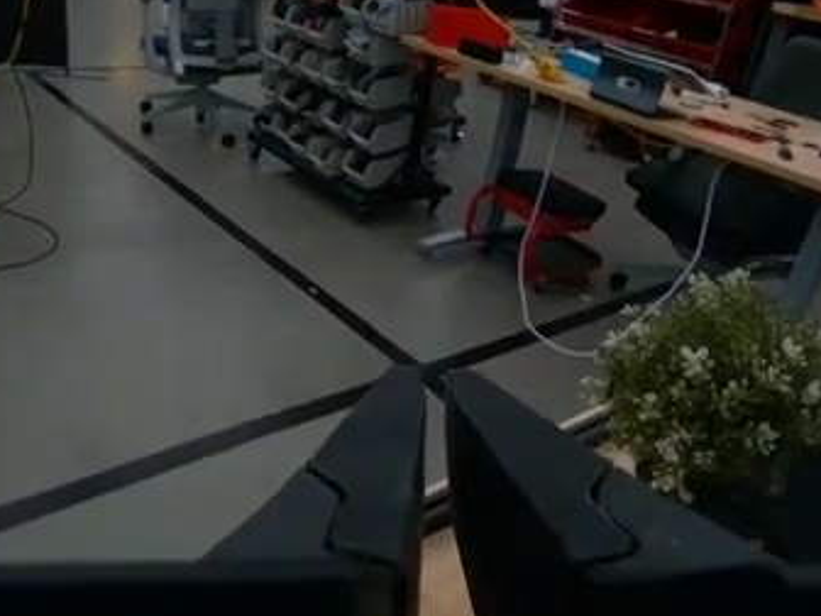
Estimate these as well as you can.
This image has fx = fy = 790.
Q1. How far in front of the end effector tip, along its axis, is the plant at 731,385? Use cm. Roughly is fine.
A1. 34 cm ahead.

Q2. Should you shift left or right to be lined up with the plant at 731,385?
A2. Right, as far as I can tell.

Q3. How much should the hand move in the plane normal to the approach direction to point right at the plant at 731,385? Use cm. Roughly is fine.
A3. Move the gripper 22 cm to the right and 17 cm down.

